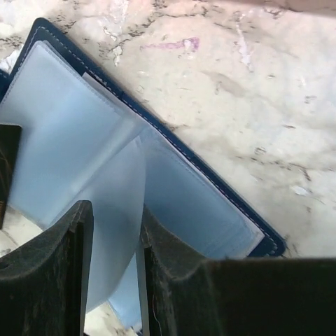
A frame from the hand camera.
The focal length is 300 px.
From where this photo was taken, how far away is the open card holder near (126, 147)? Roughly 143 mm.
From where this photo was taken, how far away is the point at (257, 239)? Roughly 144 mm.
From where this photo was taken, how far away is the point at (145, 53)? Roughly 139 mm.
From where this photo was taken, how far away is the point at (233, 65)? Roughly 130 mm.
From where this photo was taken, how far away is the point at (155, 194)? Roughly 148 mm.
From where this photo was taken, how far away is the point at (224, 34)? Roughly 128 mm.
